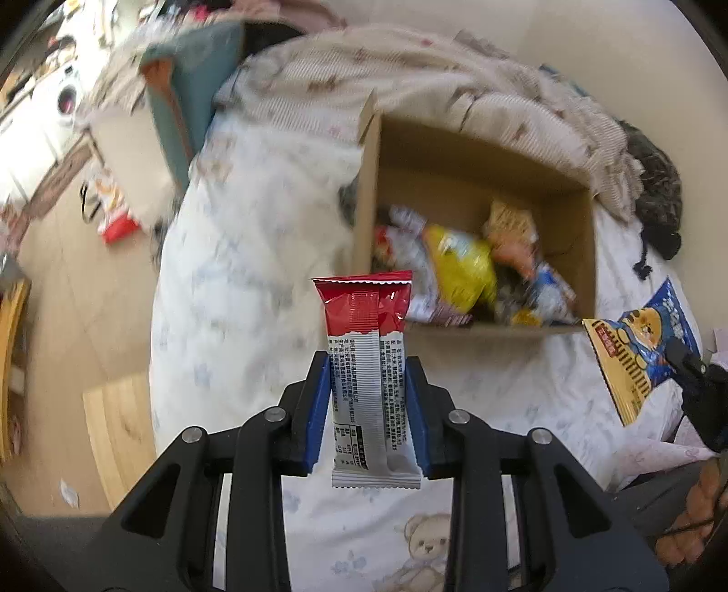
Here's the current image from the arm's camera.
- the spot at 420,315 distance from viewpoint: 21.7cm
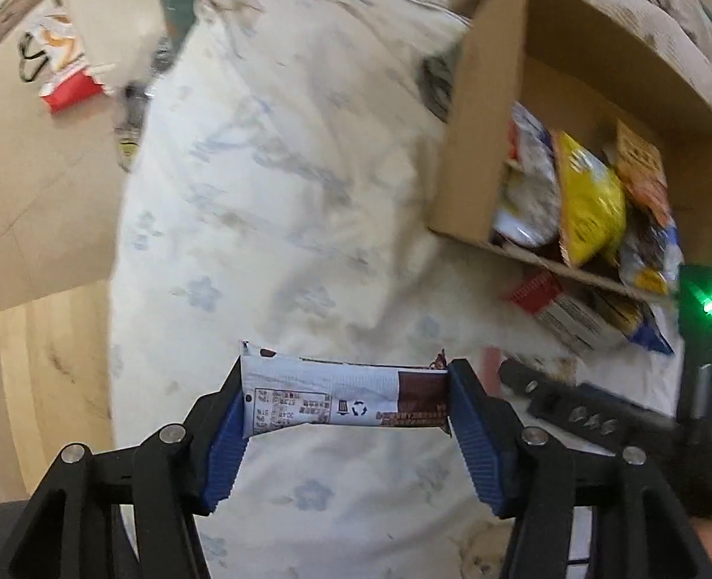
- the spot at 525,548 distance from viewpoint: 4.5cm
